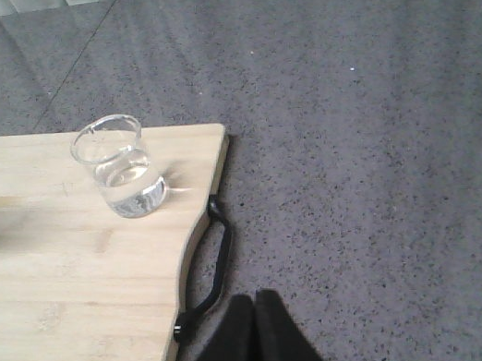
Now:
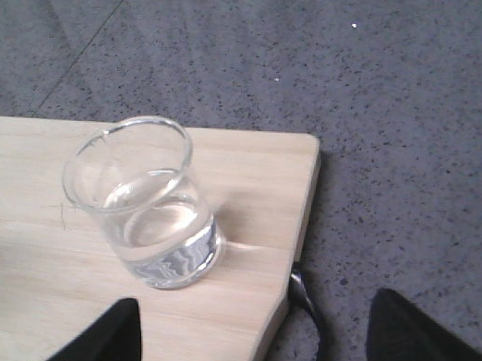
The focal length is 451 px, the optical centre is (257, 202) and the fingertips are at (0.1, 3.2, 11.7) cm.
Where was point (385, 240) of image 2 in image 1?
[266, 179]
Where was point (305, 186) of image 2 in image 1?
[216, 152]
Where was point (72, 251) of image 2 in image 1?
[74, 207]
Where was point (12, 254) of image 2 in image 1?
[35, 214]
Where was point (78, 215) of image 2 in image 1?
[75, 187]
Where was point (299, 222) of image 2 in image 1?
[213, 172]
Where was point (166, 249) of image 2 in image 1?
[133, 190]
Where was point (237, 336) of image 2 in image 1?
[177, 233]
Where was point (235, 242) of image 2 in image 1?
[175, 188]
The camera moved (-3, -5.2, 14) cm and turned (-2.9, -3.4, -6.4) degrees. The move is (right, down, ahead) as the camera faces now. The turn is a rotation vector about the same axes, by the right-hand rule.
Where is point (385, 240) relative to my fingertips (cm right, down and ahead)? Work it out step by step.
In image 1: (266, 179)
Lens distortion: small
Corrected for the turn = (266, 179) rotated by (2.9, 3.4, 6.4) degrees = (297, 159)
Disparity in x = 297 − 385 = -88 px
Pixels from centre = 297 − 257 = 40 px
Depth = (focal length × move right − pixels from centre × move ahead) ÷ disparity = (451 × (-3) − 40 × 14) ÷ (-88) = (-1353 − 560) ÷ (-88) = -1913 ÷ (-88) = 21.7 cm
Right of the camera = (x − centre x) × depth ÷ focal length = (385 − 257) × 21.7 ÷ 451 = 6.2 cm
Down from the camera = (y − centre y) × depth ÷ focal length = (240 − 202) × 21.7 ÷ 451 = 1.8 cm
From the fingertips = (right, down, depth) − fingertips = (6.2, 1.8, 21.7) − (0.1, 3.2, 11.7) = (6.1, -1.4, 10.0) cm
Would the fingertips close on that exact spot? no
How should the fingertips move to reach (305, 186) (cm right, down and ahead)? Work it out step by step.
In image 1: (216, 152)
Lens distortion: small
Corrected for the turn = (216, 152) rotated by (2.9, 3.4, 6.4) degrees = (250, 126)
Disparity in y = 126 − 186 = -60 px
Pixels from centre = 126 − 202 = -76 px
Depth = (focal length × move down − pixels from centre × move ahead) ÷ disparity = (451 × (-5.2) − (-76) × 14) ÷ (-60) = (-2345.2 − (-1064)) ÷ (-60) = -1281.2 ÷ (-60) = 21.4 cm
Right of the camera = (x − centre x) × depth ÷ focal length = (305 − 257) × 21.4 ÷ 451 = 2.3 cm
Down from the camera = (y − centre y) × depth ÷ focal length = (186 − 202) × 21.4 ÷ 451 = -0.8 cm
From the fingertips = (right, down, depth) − fingertips = (2.3, -0.8, 21.4) − (0.1, 3.2, 11.7) = (2.2, -4.0, 9.7) cm
Would the fingertips close on that exact spot? no
